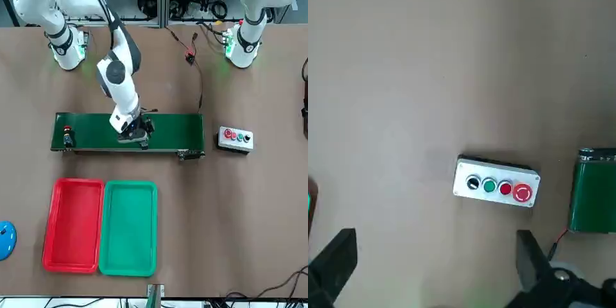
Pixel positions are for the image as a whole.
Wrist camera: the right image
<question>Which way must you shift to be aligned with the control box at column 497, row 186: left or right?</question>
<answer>It's right for the control box at column 497, row 186.</answer>
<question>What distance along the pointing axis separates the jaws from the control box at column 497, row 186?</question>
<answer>That'd be 39.1 cm.</answer>
